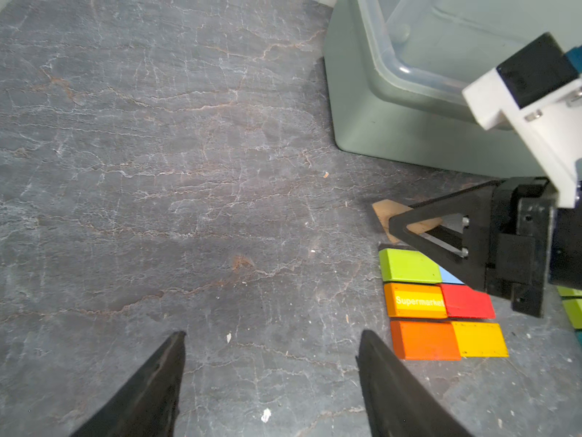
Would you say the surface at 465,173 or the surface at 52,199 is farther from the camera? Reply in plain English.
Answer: I'd go with the surface at 465,173.
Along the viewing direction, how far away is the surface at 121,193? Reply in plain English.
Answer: Maybe 21.2 centimetres.
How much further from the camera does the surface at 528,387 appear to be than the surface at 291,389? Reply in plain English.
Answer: 7.0 centimetres.
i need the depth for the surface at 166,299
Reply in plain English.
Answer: The surface at 166,299 sits about 19.5 centimetres away.
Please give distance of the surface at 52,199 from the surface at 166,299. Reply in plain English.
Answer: Roughly 12.9 centimetres in a straight line.
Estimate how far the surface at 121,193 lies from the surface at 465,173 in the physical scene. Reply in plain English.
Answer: Roughly 43.5 centimetres.
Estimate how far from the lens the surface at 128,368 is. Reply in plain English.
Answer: Estimated at 17.2 centimetres.
